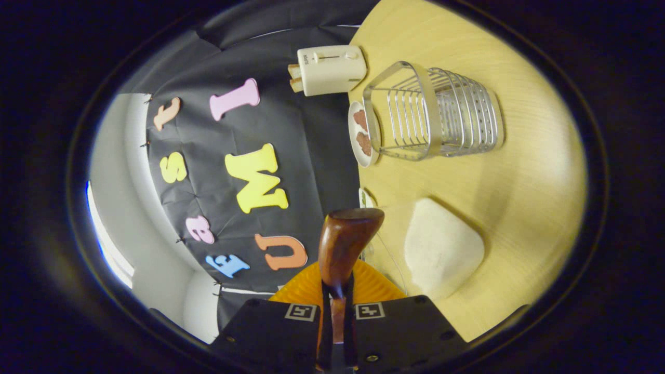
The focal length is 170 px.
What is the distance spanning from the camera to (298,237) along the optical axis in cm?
87.1

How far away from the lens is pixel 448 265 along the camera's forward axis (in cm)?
19.8

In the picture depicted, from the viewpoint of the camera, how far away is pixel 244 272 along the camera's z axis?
94.5cm

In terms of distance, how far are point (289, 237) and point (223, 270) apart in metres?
0.748

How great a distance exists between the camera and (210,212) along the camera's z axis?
800 millimetres

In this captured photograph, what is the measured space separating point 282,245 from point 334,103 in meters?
0.887

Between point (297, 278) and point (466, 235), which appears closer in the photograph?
point (297, 278)

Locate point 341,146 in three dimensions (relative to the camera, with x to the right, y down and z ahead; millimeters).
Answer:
(27, -224, 720)

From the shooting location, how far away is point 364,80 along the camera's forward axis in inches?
13.68

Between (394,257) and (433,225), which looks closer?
(433,225)

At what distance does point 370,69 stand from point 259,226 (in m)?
0.936

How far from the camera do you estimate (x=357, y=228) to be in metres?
0.081

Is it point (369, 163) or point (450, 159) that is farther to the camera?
point (369, 163)

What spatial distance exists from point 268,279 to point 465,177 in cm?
126.3

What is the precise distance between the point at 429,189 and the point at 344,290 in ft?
0.747

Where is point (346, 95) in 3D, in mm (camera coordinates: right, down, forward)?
(52, -480, 629)

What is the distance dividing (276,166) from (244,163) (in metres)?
0.175

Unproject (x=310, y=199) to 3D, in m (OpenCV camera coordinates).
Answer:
(-0.118, 0.049, 0.805)

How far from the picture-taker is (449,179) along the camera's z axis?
0.192 metres

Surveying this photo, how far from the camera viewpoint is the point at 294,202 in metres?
0.807

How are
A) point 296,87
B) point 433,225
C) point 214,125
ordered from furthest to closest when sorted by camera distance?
point 214,125 > point 296,87 > point 433,225

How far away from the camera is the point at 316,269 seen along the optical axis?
0.115 m

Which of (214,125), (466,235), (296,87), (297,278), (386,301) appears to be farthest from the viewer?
(214,125)
